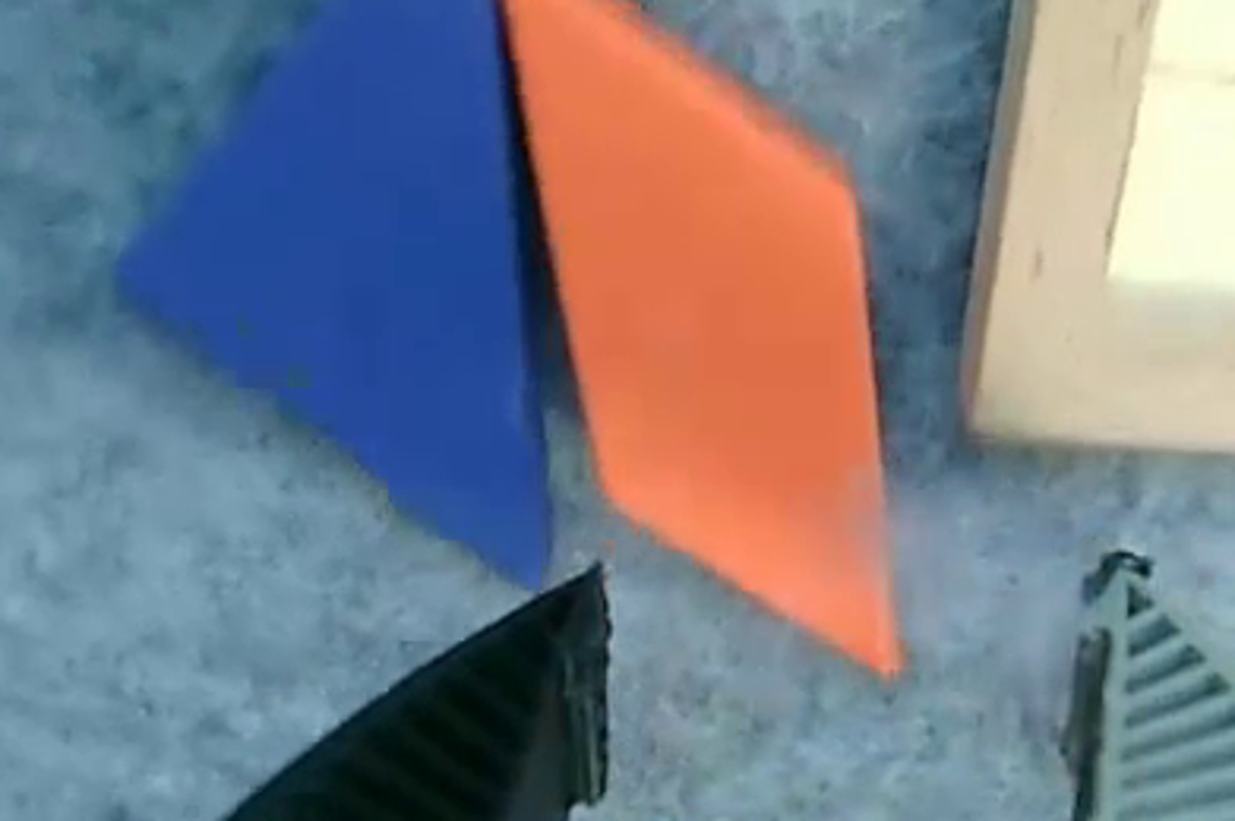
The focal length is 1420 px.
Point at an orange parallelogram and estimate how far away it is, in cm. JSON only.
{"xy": [702, 228], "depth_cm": 11.5}
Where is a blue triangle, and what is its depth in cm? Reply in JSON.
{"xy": [336, 254], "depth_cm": 11.6}
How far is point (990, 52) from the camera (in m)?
0.118
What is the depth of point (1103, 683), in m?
0.107
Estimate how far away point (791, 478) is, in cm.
12.5
